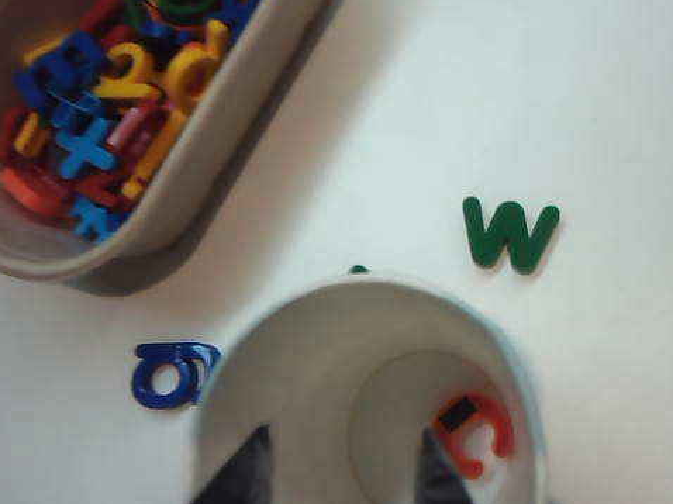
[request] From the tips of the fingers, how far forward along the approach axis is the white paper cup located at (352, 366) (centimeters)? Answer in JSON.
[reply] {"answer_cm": 7.8}
